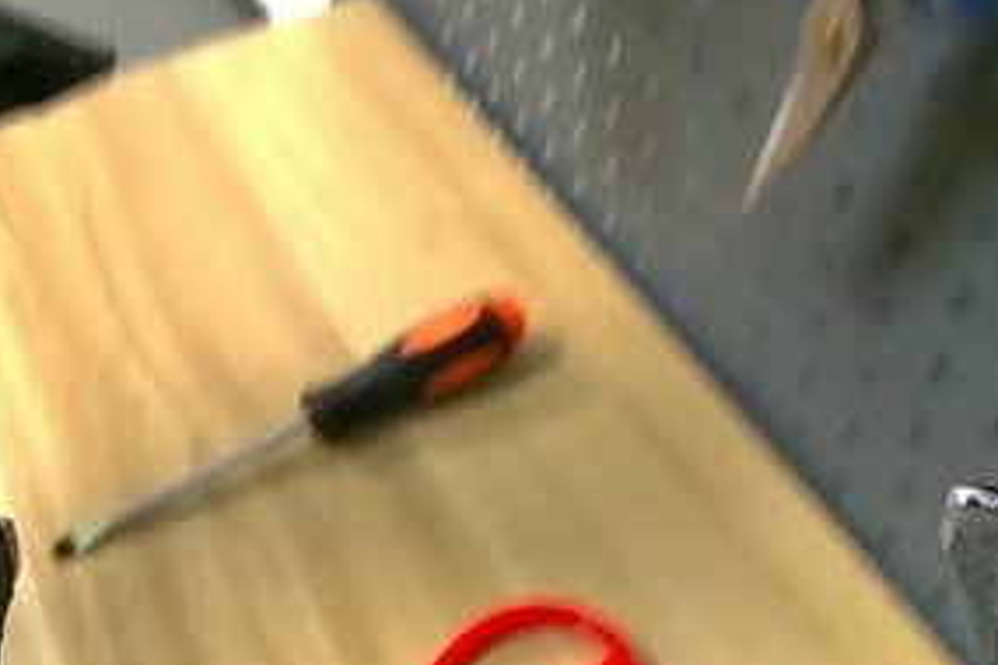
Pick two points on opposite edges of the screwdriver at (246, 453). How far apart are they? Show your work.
Real size ~ 17.7 cm
Endpoints: (53, 550), (523, 315)
Size in pixels = sqrt((523 - 53)**2 + (550 - 315)**2) = 525 px
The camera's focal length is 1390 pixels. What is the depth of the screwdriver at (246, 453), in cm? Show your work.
Depth = focal length * real size / size in pixels = 1390 * 17.7 / 525 = 46.9 cm
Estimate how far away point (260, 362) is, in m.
0.499
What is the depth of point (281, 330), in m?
0.509
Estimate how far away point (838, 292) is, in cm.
38.7
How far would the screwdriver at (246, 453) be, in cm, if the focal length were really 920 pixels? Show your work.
Depth = focal length * real size / size in pixels = 920 * 17.7 / 525 = 31.0 cm
